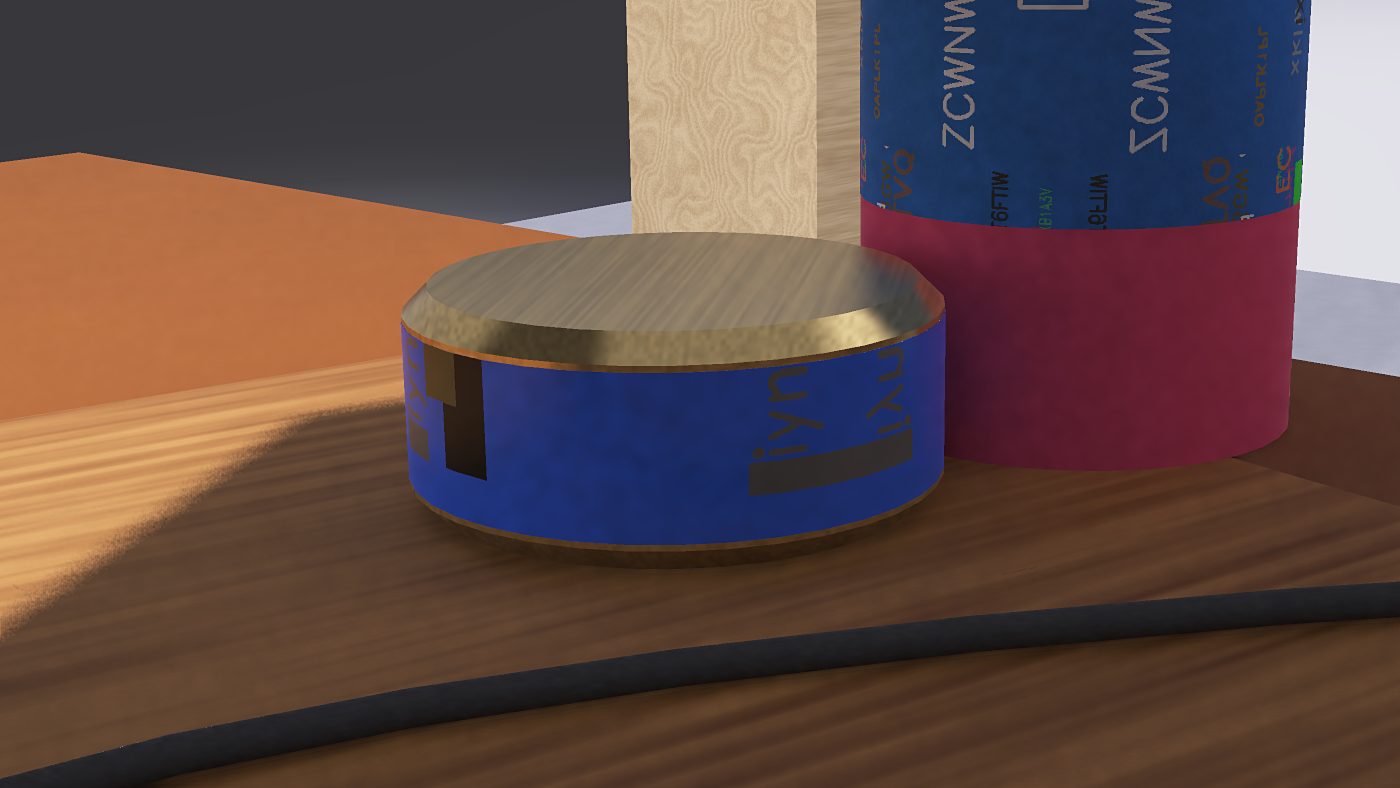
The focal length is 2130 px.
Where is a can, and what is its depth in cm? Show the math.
Location: (674, 397)
Edges: (405, 400), (944, 400)
Apparent size = 944 − 405 = 539 px
True size ≈ 8.2 cm
Depth = focal length × true size / apparent size = 2130 × 8.2 / 539 = 32.4 cm
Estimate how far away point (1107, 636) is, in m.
0.27
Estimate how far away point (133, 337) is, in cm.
45.9
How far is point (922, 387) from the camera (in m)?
0.32
